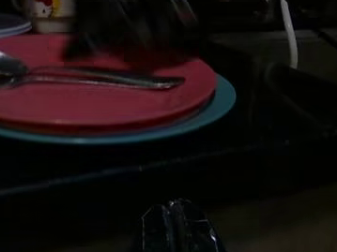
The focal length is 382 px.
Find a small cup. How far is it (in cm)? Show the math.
Position in the image: (44, 0)
Opposite edges: (23, 2), (75, 2)
Span in the image = 75 - 23 = 52 px
Real span ≈ 7.6 cm
Distance = focal length · real span / span in the image = 382 · 7.6 / 52 = 55.8 cm
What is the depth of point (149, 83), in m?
0.29
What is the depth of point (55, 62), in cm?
32.9
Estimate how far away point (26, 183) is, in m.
0.20
